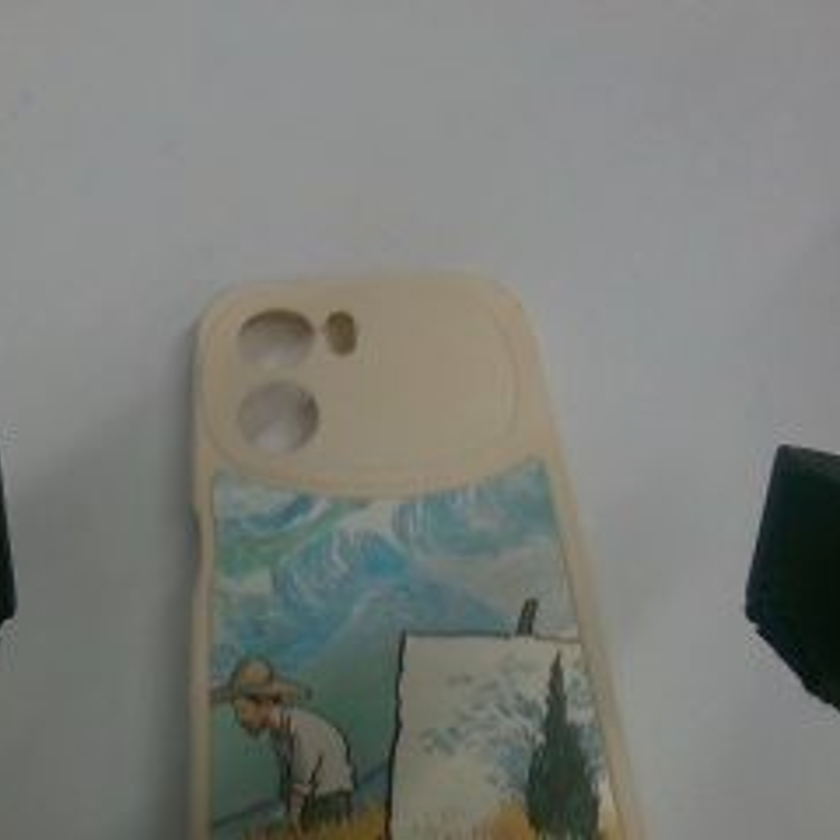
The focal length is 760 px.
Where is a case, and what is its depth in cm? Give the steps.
Pixel: (393, 579)
Edges: (201, 556), (582, 556)
Apparent size = 582 - 201 = 381 px
Actual size: about 8.1 cm
Distance from the camera = focal length * actual size / apparent size = 760 * 8.1 / 381 = 16.2 cm
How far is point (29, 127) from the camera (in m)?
0.233
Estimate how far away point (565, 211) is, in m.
0.219
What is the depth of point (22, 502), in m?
0.177
